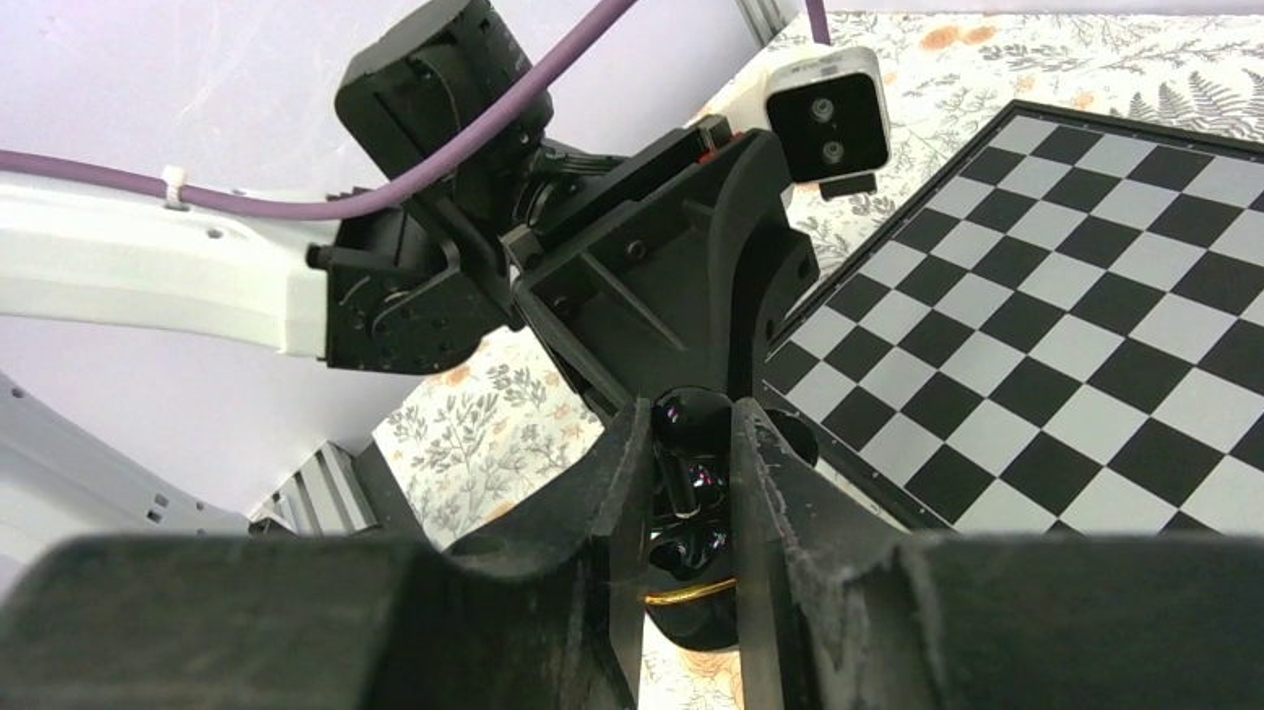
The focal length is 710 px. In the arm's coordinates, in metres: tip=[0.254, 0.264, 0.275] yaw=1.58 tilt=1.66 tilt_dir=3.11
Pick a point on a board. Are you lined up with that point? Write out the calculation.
Board: pixel (1077, 356)
Going straight down, the gripper lands at: (691, 414)
Offset right in the picture ≈ 0.108 m
Offset up in the picture ≈ 0.172 m
Picture right, in the arm's axes = (cos(yaw), sin(yaw)) = (cos(1.58), sin(1.58)) = (-0.009, 1.000)
Picture up, in the arm's axes = (-sin(yaw), cos(yaw)) = (-1.000, -0.009)
Move = offset right * picture right + offset up * picture up = 0.108 * (-0.009, 1.000) + 0.172 * (-1.000, -0.009) = (-0.173, 0.106) m
Target = tip + move = (0.254, 0.264) + (-0.173, 0.106) = (0.081, 0.370) m
Distance to move = sqrt((-0.173)^2 + 0.106^2) = 0.203 m
Lined up (within 0.02 m)? 0.203 >= 0.02, so no
